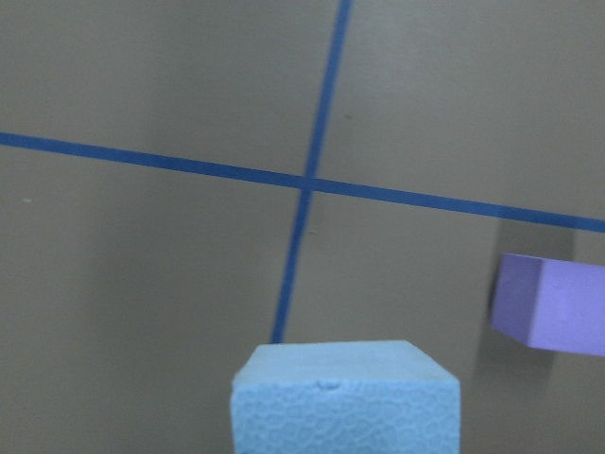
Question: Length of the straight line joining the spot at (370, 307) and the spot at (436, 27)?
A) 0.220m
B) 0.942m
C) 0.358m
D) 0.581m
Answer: A

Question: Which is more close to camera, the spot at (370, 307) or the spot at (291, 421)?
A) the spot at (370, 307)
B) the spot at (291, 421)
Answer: B

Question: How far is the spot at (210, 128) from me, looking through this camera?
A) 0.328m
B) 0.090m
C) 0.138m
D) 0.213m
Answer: A

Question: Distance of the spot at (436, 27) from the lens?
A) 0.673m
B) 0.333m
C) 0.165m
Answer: B

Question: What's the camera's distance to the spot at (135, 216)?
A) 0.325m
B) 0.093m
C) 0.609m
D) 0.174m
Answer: A

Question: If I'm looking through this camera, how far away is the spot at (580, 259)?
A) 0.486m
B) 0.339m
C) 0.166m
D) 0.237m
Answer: B

